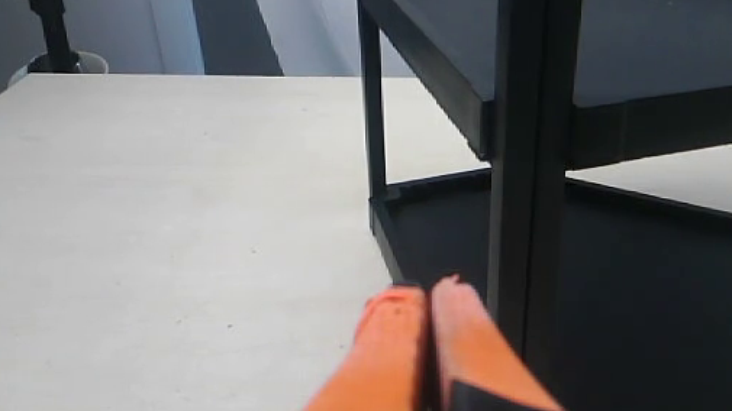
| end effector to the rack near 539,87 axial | 110 millimeters |
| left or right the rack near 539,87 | right |
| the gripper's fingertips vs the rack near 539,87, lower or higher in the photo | lower |
